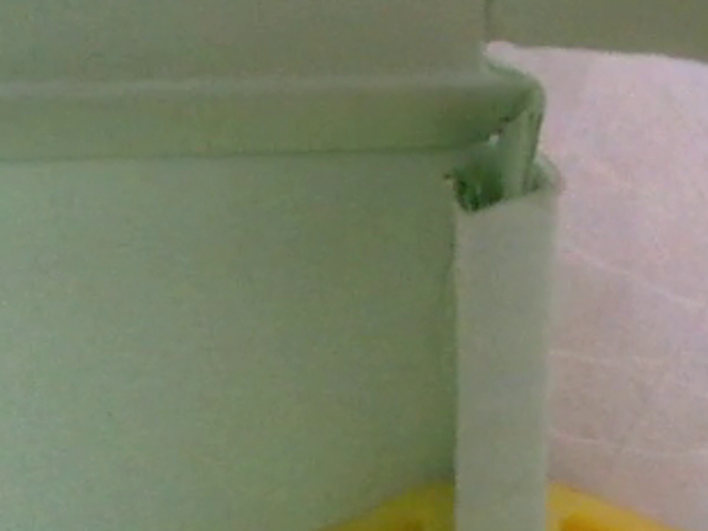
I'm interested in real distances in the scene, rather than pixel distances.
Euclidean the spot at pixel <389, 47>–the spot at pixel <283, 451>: 4.3 cm
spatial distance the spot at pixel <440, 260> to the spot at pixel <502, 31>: 2.3 cm
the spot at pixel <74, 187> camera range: 9.2 cm
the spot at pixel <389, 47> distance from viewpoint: 8.5 cm
